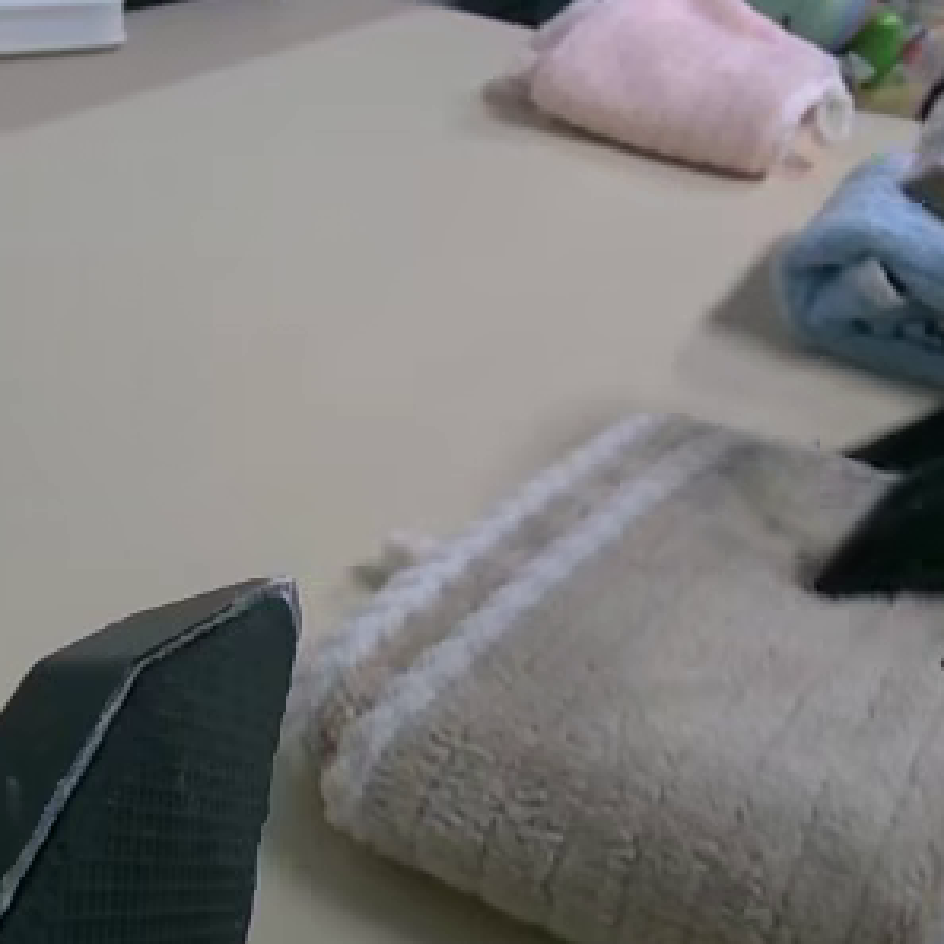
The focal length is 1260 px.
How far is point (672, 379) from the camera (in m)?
0.413
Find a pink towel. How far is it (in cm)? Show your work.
Location: (662, 65)
Opposite edges: (559, 16), (851, 113)
Apparent size = √((851 − 559)² + (113 − 16)²) = 308 px
Actual size ≈ 16.0 cm
Distance from the camera = focal length × actual size / apparent size = 1260 × 16.0 / 308 = 65.5 cm
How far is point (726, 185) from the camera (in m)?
0.599
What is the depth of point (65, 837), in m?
0.064
